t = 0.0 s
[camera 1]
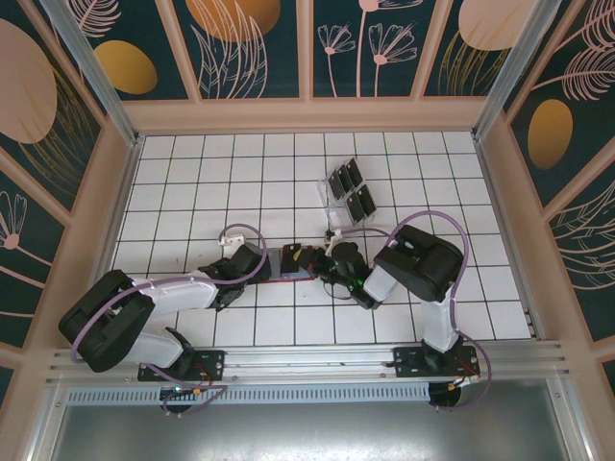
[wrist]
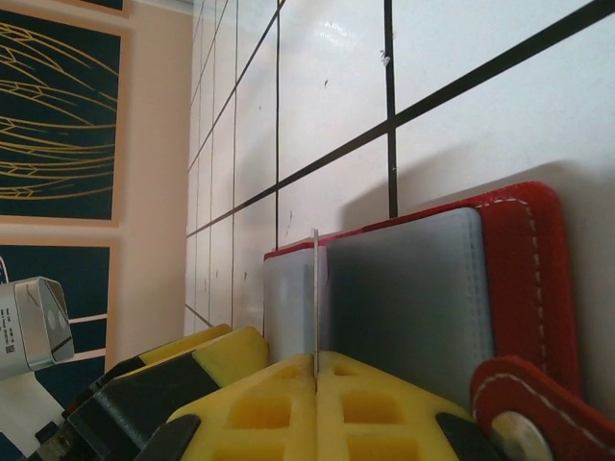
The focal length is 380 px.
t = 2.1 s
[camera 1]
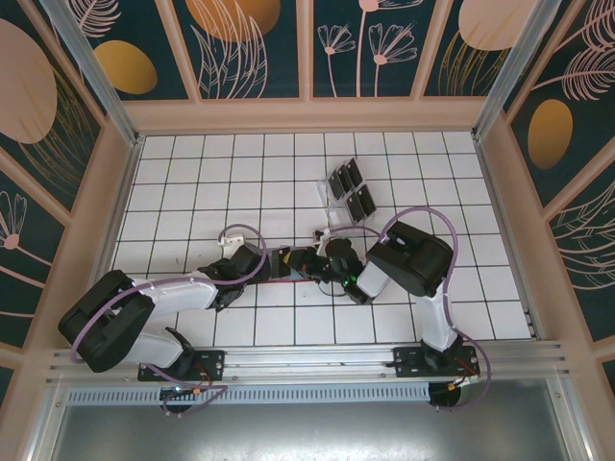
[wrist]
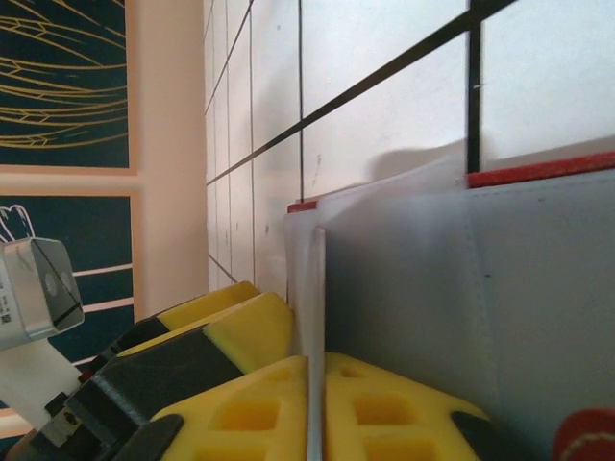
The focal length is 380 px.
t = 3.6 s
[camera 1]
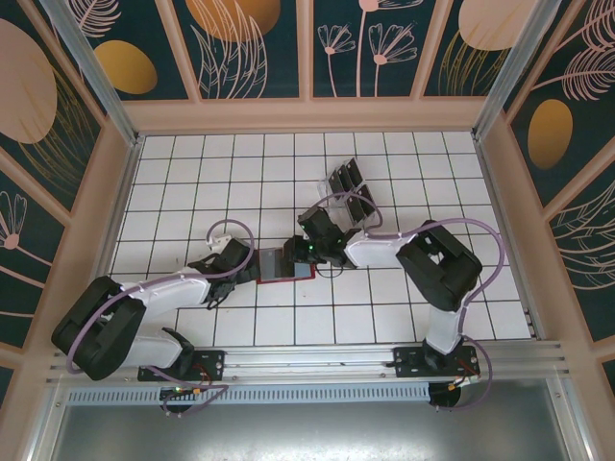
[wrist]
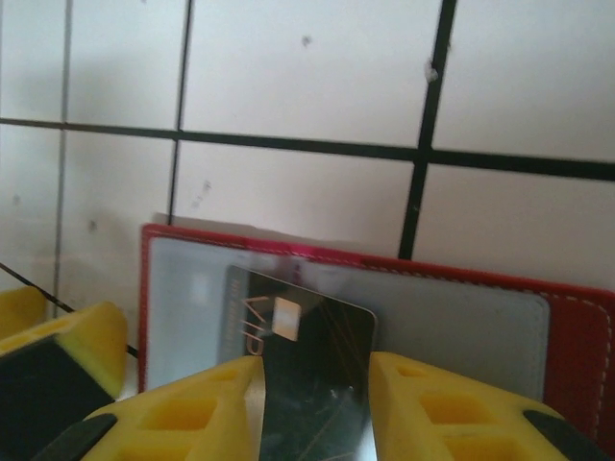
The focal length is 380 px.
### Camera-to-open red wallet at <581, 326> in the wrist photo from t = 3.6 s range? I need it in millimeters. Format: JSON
{"estimate_mm": 79}

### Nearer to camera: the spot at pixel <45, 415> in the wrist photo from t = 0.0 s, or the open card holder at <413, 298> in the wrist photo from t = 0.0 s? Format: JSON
{"estimate": "open card holder at <413, 298> in the wrist photo from t = 0.0 s"}

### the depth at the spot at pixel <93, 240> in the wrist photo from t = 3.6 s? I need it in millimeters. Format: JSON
{"estimate_mm": 192}

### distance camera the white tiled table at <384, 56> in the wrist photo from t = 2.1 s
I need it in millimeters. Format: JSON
{"estimate_mm": 102}

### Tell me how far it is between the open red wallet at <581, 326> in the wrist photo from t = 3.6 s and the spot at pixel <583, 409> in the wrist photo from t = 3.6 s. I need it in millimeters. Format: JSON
{"estimate_mm": 17}

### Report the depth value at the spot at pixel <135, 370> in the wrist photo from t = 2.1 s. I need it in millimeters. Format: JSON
{"estimate_mm": 118}

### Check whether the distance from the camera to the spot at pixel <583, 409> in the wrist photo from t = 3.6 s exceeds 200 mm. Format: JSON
{"estimate": false}

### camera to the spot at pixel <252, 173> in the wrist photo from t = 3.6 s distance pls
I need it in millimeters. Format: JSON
{"estimate_mm": 130}

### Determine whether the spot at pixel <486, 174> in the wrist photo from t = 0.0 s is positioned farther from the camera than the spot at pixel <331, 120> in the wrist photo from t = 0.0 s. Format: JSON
{"estimate": false}

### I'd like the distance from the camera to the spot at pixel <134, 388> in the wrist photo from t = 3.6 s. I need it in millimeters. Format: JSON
{"estimate_mm": 177}

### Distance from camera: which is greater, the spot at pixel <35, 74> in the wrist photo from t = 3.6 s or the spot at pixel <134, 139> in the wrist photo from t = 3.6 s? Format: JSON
{"estimate": "spot at pixel <35, 74> in the wrist photo from t = 3.6 s"}

